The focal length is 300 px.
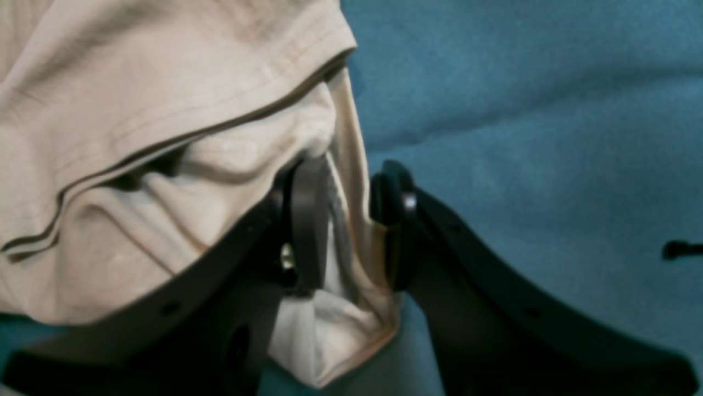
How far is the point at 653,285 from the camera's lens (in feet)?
0.320

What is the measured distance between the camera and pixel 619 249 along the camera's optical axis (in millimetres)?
98

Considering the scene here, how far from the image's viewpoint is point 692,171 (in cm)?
9.1

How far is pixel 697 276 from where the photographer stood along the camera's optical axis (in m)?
0.094

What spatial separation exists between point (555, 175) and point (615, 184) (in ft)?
0.059

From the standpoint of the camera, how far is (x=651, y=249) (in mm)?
96

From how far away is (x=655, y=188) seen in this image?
9.4 centimetres

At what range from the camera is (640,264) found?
3.84 inches

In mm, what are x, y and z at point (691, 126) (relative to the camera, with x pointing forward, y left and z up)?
(90, -104, 22)

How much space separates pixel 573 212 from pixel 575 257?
1.5 centimetres

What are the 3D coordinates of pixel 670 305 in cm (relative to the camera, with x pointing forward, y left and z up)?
(9.7, -10.4, -3.5)

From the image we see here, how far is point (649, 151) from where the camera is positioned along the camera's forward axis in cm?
9.4

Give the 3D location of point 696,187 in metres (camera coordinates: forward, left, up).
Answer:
(0.091, -0.107, 0.003)

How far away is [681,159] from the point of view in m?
0.092
